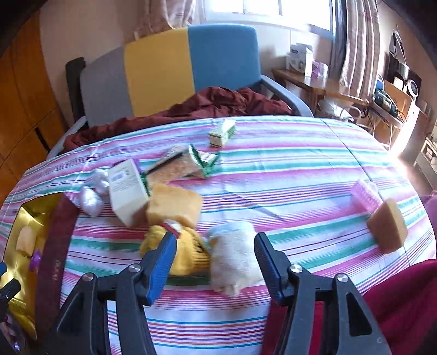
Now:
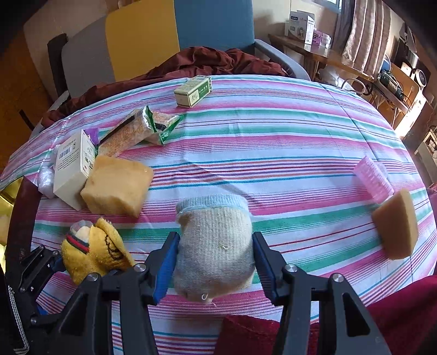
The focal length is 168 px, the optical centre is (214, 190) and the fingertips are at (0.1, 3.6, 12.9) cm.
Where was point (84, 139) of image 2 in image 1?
[136, 168]
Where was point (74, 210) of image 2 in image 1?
[124, 228]
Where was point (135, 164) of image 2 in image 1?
[190, 192]
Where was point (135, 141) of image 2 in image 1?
[185, 174]
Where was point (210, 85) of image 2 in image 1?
[235, 127]
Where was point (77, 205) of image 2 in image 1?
[131, 223]
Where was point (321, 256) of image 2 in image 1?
[331, 253]
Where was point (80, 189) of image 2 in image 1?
[141, 209]
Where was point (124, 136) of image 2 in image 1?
[176, 168]
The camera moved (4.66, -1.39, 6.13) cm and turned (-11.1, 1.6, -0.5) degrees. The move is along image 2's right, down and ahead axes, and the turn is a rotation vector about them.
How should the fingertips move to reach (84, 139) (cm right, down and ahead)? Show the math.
Same point in image 1: (136, 168)
Lens distortion: too large to triangulate
Estimated depth ≈ 17.5 cm
Right of the camera ≈ -18.2 cm
Down from the camera ≈ -7.2 cm
From the fingertips = (right, down, depth) - fingertips = (-18.2, -7.2, 17.5) - (0.1, 3.6, 12.9) = (-18.3, -10.8, 4.6) cm
Is that point where the fingertips would close? no
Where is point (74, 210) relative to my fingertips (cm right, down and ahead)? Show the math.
Same point in image 1: (124, 228)
Lens distortion: too large to triangulate
Estimated depth ≈ 16.8 cm
Right of the camera ≈ -19.0 cm
Down from the camera ≈ 2.7 cm
From the fingertips = (right, down, depth) - fingertips = (-19.0, 2.7, 16.8) - (0.1, 3.6, 12.9) = (-19.1, -0.9, 3.9) cm
Is that point where the fingertips would close? no
